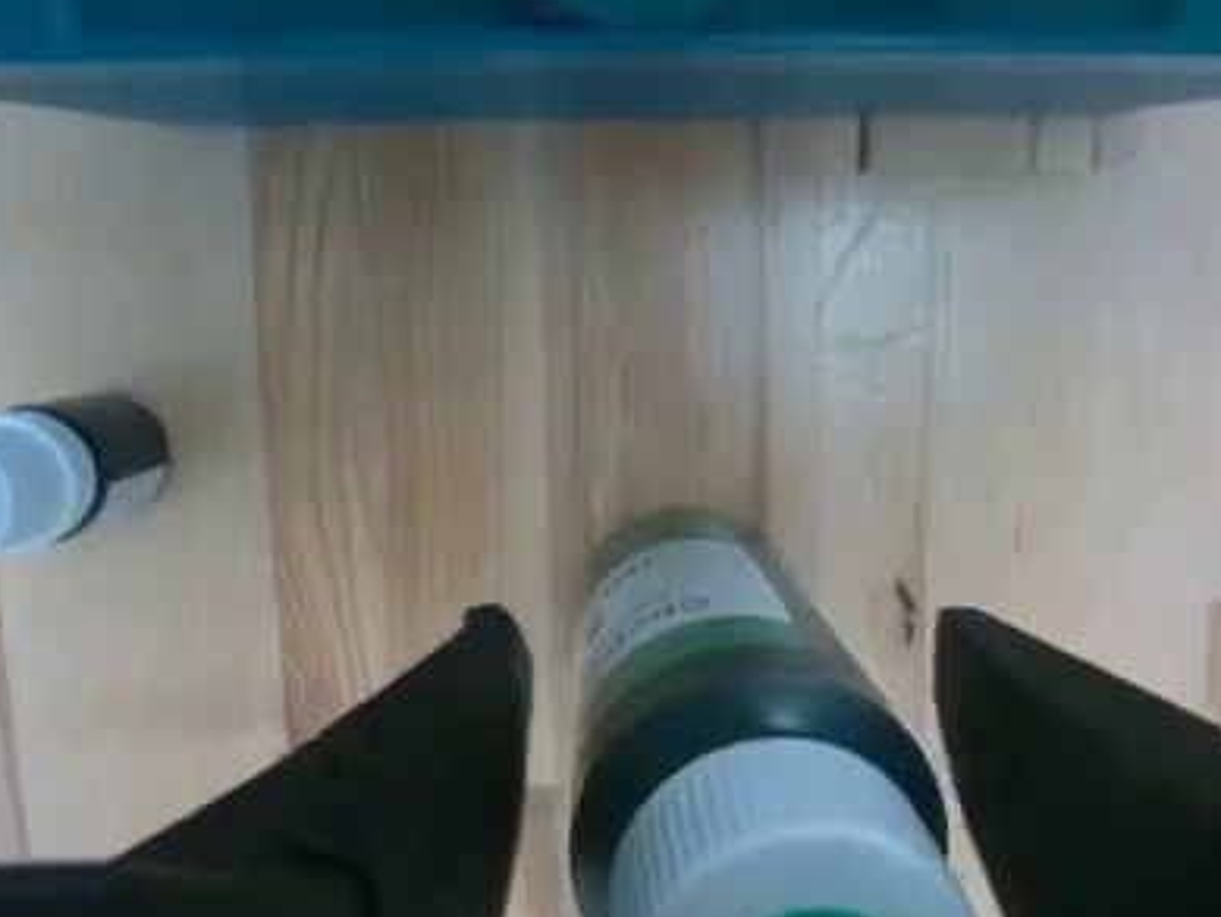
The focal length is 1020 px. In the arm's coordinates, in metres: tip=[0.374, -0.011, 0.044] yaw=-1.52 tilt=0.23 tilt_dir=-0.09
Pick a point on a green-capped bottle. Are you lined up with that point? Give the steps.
Green-capped bottle: pixel (767, 796)
Spot straight below the gripper: (736, 643)
Offset right in the picture: about -0.002 m
Offset up in the picture: about -0.001 m
Picture right, in the arm's axes = (cos(yaw), sin(yaw)) = (cos(-1.52), sin(-1.52)) = (0.051, -0.999)
Picture up, in the arm's axes = (-sin(yaw), cos(yaw)) = (0.999, 0.051)
Move = offset right * picture right + offset up * picture up = -0.002 * (0.051, -0.999) + (-0.001) * (0.999, 0.051) = (-0.001, 0.002) m
Goal = tip + move = (0.374, -0.011) + (-0.001, 0.002) = (0.373, -0.009) m
Length of the move = sqrt((-0.001)^2 + 0.002^2) = 0.002 m
Lined up (within 0.02 m)? 0.002 < 0.02, so yes
